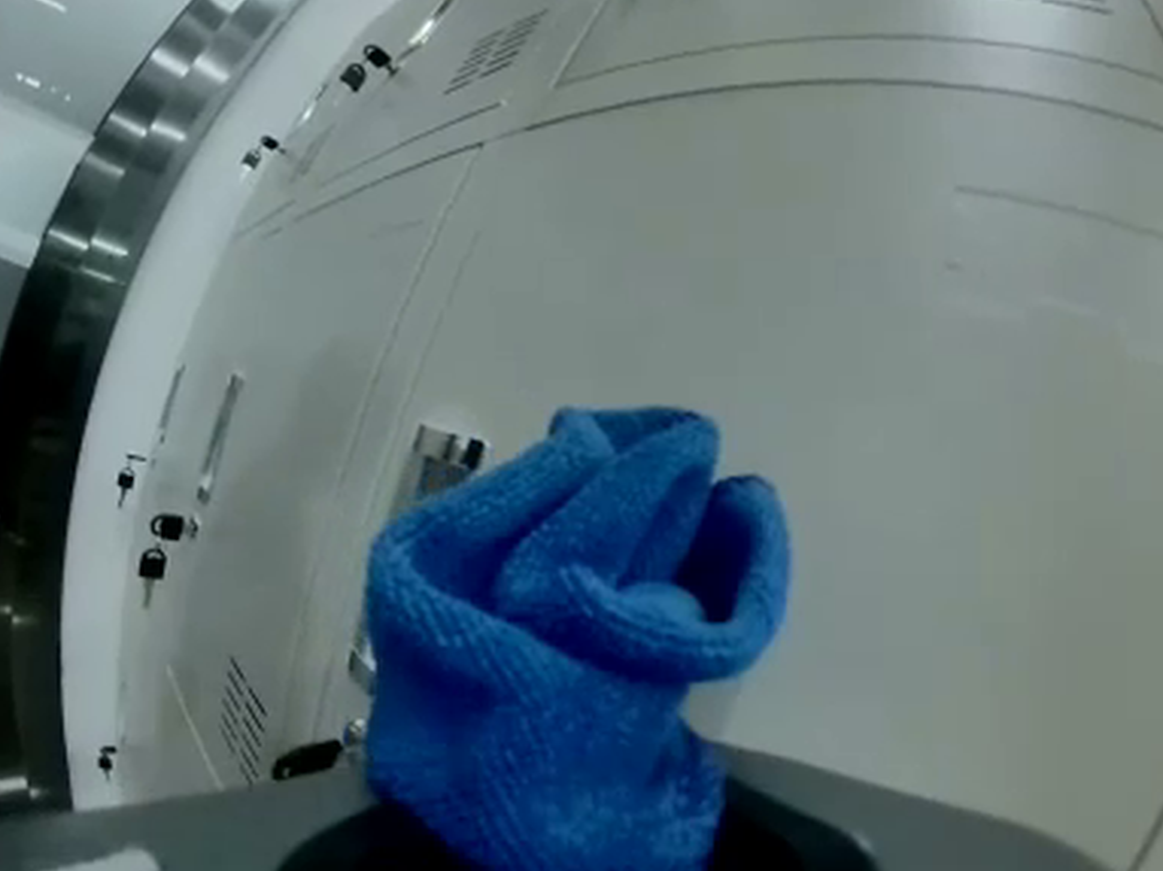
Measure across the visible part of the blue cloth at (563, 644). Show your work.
Physical size ≈ 5.4 cm
Edges: (368, 585), (688, 682)
Size in the image = √((688 - 368)² + (682 - 585)²) = 334 px
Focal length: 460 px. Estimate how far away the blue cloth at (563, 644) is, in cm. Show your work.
Distance from the camera = focal length · physical size / size in the image = 460 · 5.4 / 334 = 7.4 cm
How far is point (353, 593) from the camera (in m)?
0.175
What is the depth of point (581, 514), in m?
0.077
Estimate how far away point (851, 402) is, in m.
0.096
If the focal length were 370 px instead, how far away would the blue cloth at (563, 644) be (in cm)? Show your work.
Distance from the camera = focal length · physical size / size in the image = 370 · 5.4 / 334 = 6.0 cm
